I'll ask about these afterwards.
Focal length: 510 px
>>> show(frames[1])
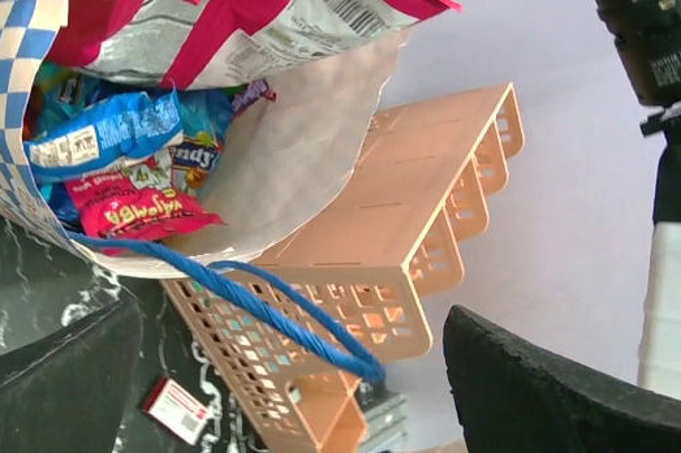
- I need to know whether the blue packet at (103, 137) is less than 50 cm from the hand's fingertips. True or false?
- true
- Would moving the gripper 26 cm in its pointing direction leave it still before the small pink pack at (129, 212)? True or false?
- false
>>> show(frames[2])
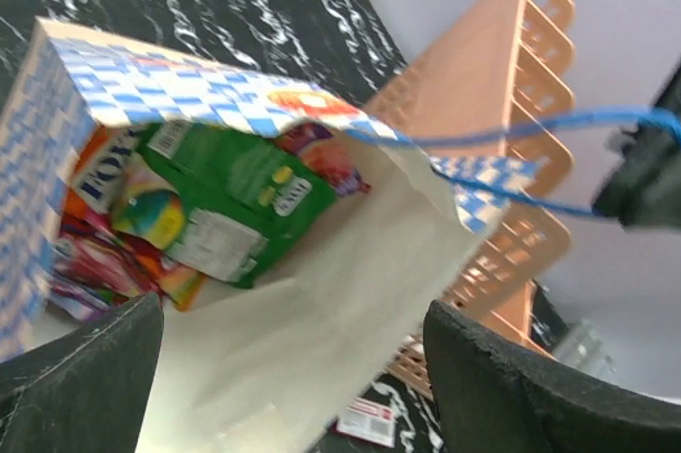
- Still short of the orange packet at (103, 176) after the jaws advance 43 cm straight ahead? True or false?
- false
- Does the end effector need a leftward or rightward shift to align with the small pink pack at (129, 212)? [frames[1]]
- Left!
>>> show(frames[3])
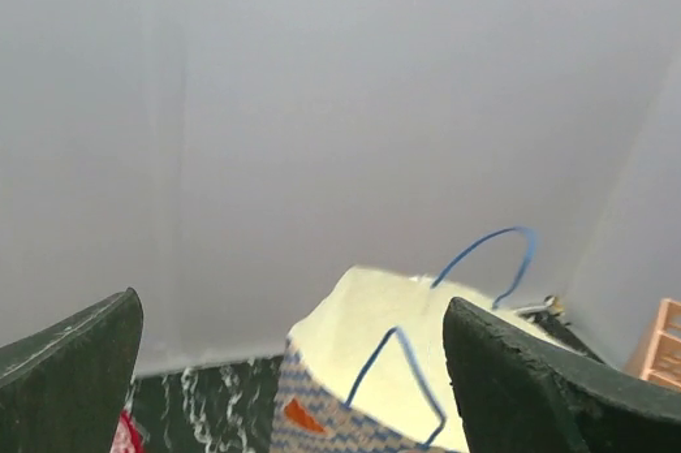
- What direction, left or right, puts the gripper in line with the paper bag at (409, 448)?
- Should be right.
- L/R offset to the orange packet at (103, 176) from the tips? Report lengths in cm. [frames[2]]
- About 15.4 cm left.
